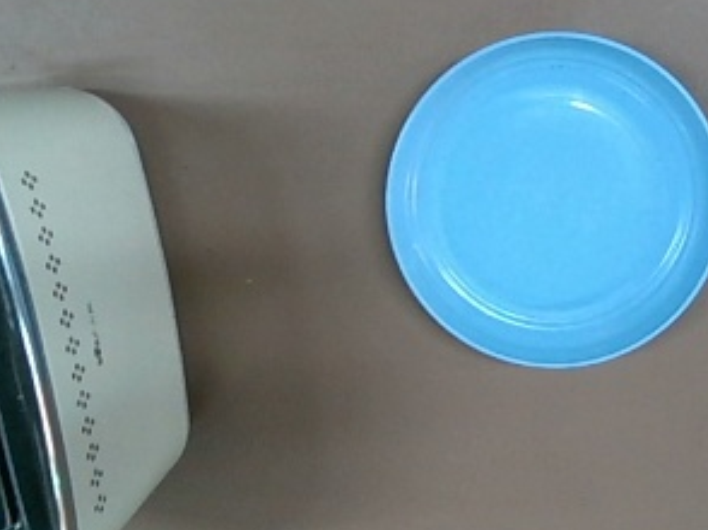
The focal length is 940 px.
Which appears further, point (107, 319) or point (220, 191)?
point (220, 191)

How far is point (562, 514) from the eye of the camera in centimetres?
59.6

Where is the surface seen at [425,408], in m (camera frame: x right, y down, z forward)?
(0.046, 0.090, 0.594)

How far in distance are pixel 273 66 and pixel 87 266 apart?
0.548ft

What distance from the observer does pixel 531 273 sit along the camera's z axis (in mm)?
558

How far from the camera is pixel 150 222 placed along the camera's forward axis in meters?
0.567

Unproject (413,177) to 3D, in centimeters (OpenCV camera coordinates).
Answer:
(3.5, -5.2, 54.8)

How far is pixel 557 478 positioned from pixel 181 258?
10.75 inches

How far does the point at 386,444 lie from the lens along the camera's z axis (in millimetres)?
603

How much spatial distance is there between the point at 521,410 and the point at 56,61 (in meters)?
0.355

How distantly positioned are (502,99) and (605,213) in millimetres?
92

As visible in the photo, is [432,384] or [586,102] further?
[432,384]

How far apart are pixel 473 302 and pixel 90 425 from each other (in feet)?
0.739

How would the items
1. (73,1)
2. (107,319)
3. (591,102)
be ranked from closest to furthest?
1. (107,319)
2. (591,102)
3. (73,1)

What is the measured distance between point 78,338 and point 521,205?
0.833ft

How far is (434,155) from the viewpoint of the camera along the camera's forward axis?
1.794ft

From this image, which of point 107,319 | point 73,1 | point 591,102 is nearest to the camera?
point 107,319

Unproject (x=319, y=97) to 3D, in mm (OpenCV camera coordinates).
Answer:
(-20, -101, 563)

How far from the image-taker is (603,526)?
1.947ft

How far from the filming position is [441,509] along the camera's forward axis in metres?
0.607

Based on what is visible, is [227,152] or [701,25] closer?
[701,25]

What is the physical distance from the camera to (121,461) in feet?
1.628

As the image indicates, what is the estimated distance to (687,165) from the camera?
1.721ft
